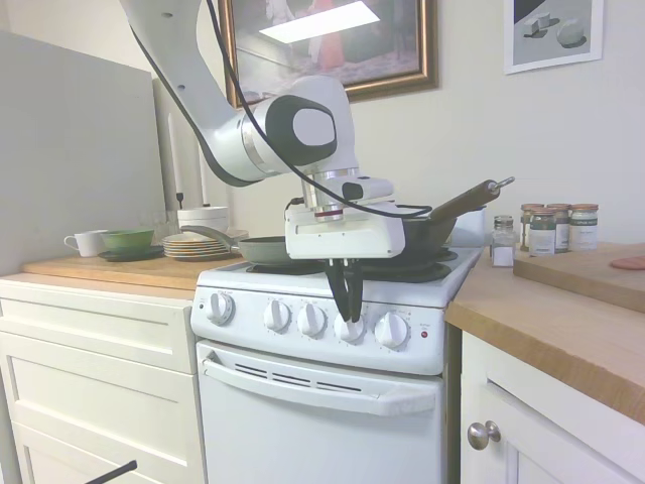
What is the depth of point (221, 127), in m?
0.529
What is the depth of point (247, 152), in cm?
49.4
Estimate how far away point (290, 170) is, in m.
0.498
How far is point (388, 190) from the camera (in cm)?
53.8
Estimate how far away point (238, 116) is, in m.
0.513
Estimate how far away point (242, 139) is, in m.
0.492
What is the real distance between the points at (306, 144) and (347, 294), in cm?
23.2
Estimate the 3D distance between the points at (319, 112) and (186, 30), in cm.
17.8
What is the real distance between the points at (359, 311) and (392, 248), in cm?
13.3
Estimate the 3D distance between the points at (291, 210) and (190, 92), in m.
0.228
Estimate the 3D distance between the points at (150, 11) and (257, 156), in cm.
18.1
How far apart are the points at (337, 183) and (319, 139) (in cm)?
6.8
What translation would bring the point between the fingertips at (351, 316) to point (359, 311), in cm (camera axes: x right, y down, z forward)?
1.2, -0.8, -0.3
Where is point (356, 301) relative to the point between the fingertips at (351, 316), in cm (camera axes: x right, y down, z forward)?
0.7, -2.3, -1.3
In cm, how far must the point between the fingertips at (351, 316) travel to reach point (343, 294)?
3.6
